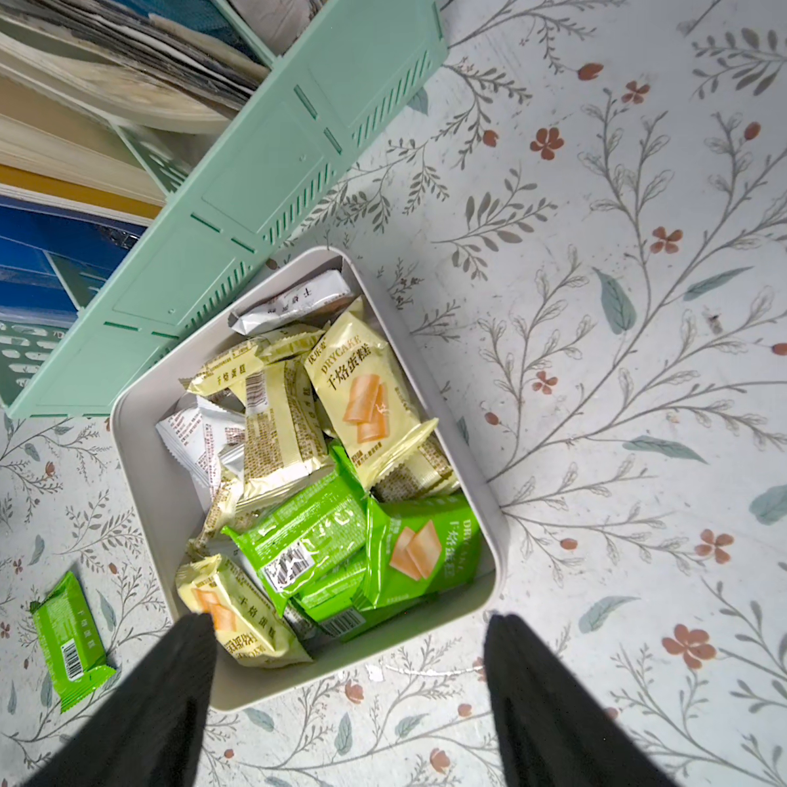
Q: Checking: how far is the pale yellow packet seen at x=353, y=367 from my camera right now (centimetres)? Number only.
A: 23.1
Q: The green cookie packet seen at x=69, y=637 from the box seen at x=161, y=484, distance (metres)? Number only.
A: 0.156
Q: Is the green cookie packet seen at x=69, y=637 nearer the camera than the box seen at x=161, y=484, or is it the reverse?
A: box
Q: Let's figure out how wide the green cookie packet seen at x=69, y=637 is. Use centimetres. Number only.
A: 4.6
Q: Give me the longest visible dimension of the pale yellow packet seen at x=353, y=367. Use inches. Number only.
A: 3.0
